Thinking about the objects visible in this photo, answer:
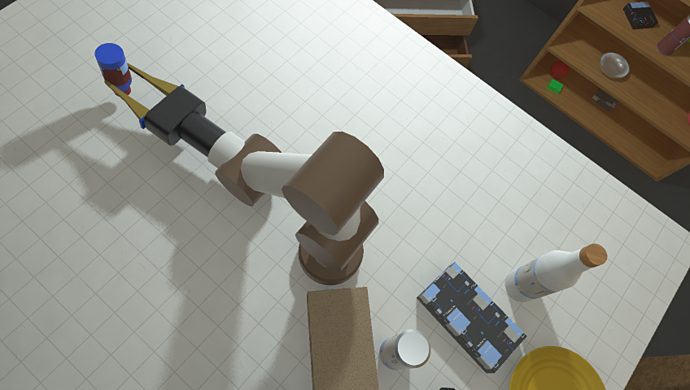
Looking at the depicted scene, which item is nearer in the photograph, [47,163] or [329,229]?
[329,229]

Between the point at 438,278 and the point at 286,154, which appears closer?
the point at 286,154

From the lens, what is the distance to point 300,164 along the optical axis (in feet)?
1.935

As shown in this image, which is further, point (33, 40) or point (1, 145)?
point (33, 40)

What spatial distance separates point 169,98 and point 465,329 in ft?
2.083

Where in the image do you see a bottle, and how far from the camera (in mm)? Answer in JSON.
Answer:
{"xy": [552, 272], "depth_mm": 708}

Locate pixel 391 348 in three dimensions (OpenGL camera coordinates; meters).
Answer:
(0.068, -0.224, -0.684)

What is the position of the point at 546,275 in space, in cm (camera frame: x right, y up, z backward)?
(30.7, -12.2, -71.8)

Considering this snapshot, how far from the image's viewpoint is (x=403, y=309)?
2.682 feet

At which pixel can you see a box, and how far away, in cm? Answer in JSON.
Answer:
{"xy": [472, 318], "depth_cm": 78.7}

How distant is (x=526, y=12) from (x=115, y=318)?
200.6cm

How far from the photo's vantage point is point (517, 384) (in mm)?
778

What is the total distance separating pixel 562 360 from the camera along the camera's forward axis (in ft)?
2.631

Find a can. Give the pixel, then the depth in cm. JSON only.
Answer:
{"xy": [405, 350], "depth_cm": 66.3}

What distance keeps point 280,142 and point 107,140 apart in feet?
1.043

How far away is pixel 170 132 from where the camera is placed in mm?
787

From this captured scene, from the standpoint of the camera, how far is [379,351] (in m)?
0.782

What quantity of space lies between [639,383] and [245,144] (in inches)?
50.78

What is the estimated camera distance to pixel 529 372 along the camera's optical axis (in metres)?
0.791

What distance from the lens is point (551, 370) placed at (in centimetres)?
80.2
